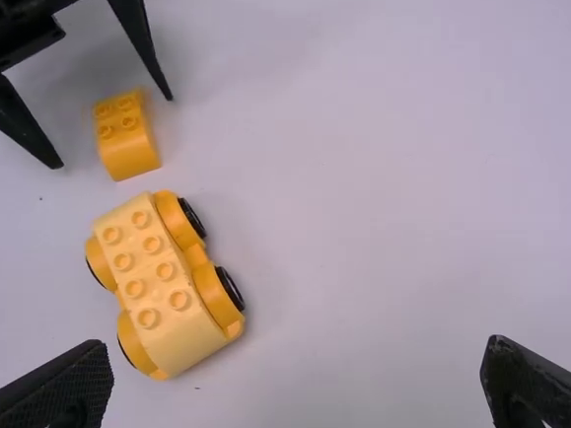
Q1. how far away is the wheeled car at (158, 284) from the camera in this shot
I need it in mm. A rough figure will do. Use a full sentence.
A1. The distance from the camera to the wheeled car at (158, 284) is 184 mm.

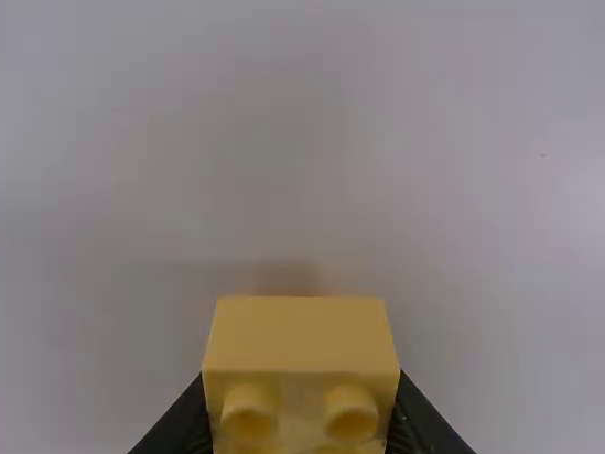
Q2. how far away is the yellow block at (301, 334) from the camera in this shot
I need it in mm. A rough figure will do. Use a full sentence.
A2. The distance from the camera to the yellow block at (301, 334) is 78 mm.

